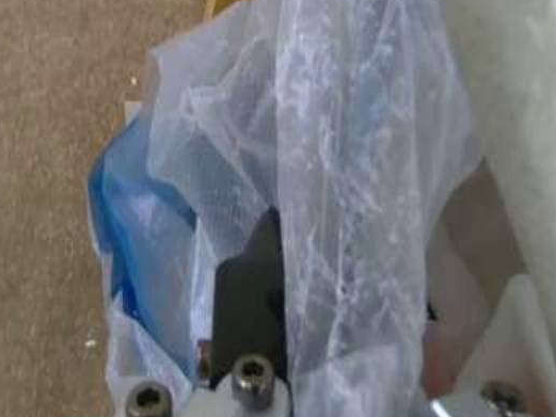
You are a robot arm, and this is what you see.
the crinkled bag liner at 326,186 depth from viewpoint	10 cm.
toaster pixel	No toaster visible.
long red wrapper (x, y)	Not in the image.
